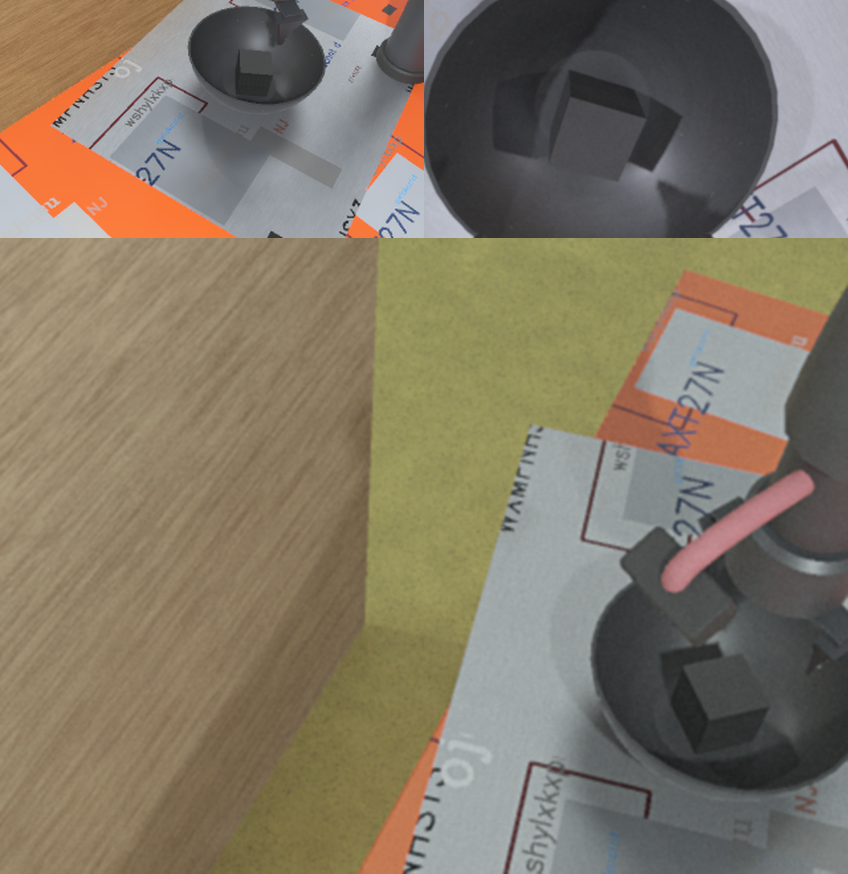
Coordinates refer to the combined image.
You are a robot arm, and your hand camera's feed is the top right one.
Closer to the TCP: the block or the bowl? The block.
